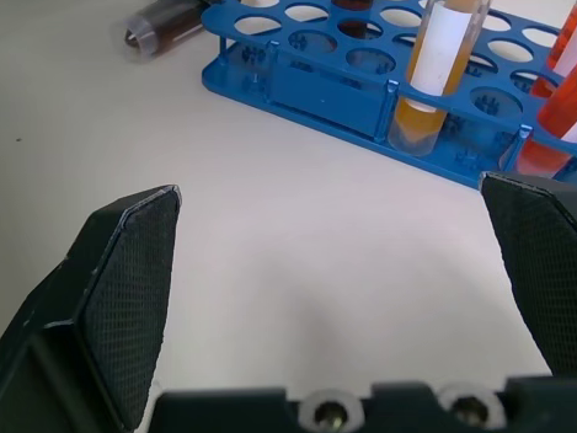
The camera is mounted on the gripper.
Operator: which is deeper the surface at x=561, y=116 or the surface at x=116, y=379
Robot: Out of the surface at x=561, y=116 and the surface at x=116, y=379, the one further from the camera is the surface at x=561, y=116.
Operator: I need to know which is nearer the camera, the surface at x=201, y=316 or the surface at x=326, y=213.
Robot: Comparing the surface at x=201, y=316 and the surface at x=326, y=213, the smaller distance from the camera belongs to the surface at x=201, y=316.
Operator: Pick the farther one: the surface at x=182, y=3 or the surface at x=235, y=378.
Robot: Looking at the surface at x=182, y=3 and the surface at x=235, y=378, the one further back is the surface at x=182, y=3.
